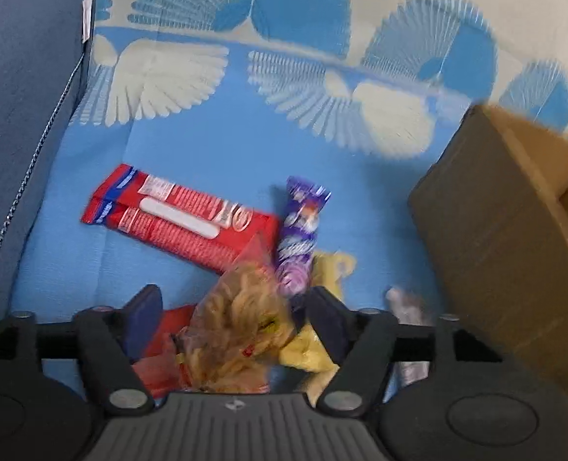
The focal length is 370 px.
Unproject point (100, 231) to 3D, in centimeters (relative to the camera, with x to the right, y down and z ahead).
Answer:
(-13.2, 0.2, 24.2)

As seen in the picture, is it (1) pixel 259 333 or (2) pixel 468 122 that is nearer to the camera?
(1) pixel 259 333

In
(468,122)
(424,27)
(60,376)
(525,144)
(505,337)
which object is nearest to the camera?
(60,376)

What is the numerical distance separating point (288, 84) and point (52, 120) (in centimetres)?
28.1

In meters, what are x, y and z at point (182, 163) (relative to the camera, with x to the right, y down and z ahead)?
(-0.089, -0.059, 0.308)

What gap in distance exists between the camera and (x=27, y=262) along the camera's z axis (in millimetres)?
208

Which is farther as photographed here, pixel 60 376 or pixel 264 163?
pixel 264 163

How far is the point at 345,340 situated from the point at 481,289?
207 millimetres

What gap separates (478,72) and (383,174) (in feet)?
1.054

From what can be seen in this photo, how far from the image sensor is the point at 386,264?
0.999 ft

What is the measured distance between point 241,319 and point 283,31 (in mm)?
371

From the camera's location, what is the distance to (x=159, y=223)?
24.6 cm

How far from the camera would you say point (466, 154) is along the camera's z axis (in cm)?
28.1

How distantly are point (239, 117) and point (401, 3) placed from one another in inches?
11.20

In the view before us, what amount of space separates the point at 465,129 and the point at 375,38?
232mm

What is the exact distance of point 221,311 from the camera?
0.183 m

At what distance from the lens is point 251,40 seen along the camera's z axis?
0.407 metres

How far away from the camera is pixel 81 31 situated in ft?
0.946

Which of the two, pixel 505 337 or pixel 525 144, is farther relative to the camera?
pixel 525 144

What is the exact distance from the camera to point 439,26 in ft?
1.444

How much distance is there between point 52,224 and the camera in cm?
23.3

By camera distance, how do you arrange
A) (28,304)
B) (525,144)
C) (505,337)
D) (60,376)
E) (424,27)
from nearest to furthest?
1. (60,376)
2. (28,304)
3. (505,337)
4. (525,144)
5. (424,27)

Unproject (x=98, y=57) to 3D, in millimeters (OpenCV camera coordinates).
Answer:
(-215, -203, 353)
